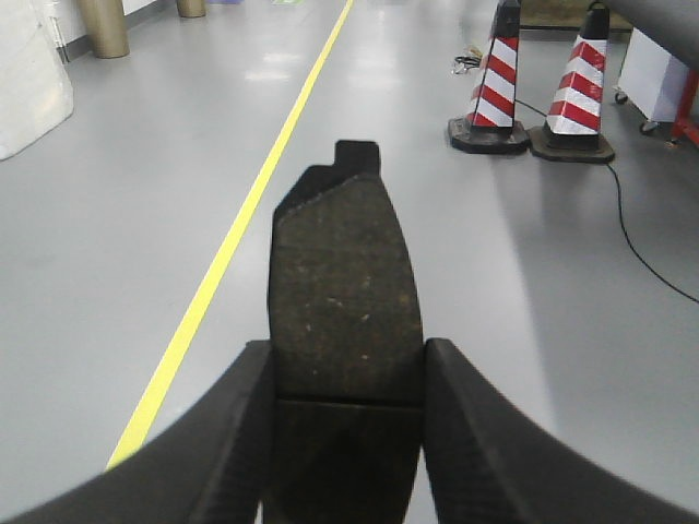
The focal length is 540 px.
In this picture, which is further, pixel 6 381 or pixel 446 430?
pixel 6 381

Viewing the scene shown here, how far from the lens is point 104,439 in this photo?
4.034 feet

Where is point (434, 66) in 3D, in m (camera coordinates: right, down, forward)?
(0.574, -1.198, 3.610)

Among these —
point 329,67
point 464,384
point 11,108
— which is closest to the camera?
point 464,384

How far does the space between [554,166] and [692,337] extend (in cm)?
108.1

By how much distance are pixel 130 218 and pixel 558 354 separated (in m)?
1.533

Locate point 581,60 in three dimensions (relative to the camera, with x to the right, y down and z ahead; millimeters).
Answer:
(1002, -794, 2330)

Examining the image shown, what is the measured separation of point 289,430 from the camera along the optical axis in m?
0.120

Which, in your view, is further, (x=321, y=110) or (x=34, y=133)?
(x=321, y=110)

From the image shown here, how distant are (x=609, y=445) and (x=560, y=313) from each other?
0.449 meters

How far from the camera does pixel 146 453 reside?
7.9cm

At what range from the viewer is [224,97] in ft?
10.147

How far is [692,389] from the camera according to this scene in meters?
1.365

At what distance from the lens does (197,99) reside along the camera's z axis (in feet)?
10.038

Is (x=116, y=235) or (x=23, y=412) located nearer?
(x=23, y=412)

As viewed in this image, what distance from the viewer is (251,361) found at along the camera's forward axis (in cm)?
11.4

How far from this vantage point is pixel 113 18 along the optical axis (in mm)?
3548

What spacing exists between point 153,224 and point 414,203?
3.249 ft

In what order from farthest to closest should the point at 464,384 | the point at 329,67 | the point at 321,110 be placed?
the point at 329,67, the point at 321,110, the point at 464,384

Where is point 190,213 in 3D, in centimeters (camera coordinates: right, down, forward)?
(-59.5, -12.0, 204.0)

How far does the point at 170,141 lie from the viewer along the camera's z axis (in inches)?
101.63

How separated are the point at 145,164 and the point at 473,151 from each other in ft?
4.854

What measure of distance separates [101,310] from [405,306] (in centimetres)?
165.1
